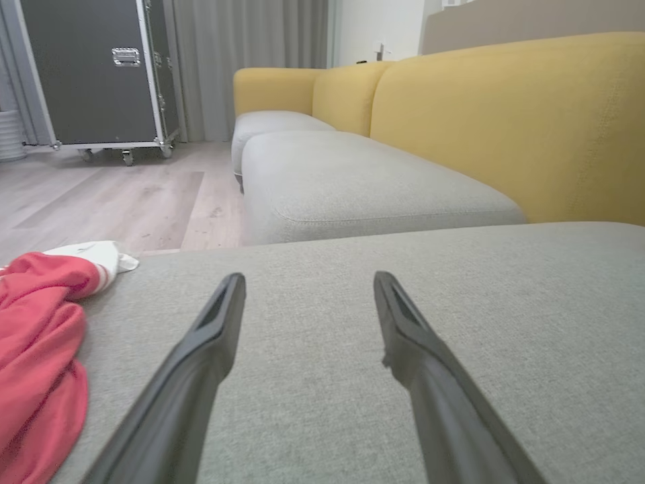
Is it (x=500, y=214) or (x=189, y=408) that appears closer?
(x=189, y=408)

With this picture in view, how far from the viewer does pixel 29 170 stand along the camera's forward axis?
2162 mm

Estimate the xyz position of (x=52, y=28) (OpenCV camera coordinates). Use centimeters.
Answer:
(-162.7, -129.5, 188.1)

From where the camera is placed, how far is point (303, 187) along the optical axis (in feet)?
2.26

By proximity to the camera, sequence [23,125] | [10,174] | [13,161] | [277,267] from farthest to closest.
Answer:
[23,125]
[13,161]
[10,174]
[277,267]

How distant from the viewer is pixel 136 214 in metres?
1.49

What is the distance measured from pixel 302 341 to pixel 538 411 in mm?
149

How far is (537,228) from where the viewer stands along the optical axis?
1.616 ft

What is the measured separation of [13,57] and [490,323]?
13.446ft

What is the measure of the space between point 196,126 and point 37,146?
1.47 m

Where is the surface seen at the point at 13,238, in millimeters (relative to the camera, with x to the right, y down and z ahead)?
(-1237, -17, 1223)

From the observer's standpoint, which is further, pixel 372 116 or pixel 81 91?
pixel 81 91

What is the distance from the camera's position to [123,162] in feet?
7.85

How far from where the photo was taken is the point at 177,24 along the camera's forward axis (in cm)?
296.7

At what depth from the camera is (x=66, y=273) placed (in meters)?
0.25

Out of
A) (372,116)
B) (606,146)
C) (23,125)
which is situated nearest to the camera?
(606,146)

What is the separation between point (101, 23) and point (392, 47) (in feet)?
5.84

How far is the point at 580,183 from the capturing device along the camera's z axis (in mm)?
673

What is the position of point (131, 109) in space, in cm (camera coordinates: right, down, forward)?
(-129.1, -90.0, 217.4)

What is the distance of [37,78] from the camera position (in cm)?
194.8

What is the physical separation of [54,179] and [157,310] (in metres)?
2.36

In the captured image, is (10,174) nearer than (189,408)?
No

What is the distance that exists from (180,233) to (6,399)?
125.1 centimetres
